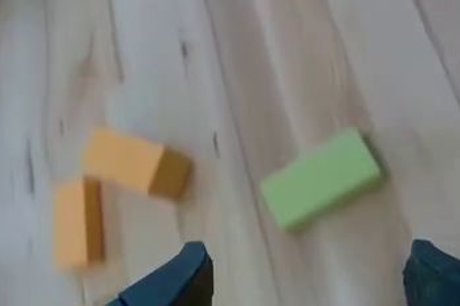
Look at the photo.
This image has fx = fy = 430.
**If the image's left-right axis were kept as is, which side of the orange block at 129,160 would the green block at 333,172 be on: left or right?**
right

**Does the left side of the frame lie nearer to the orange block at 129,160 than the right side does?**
yes

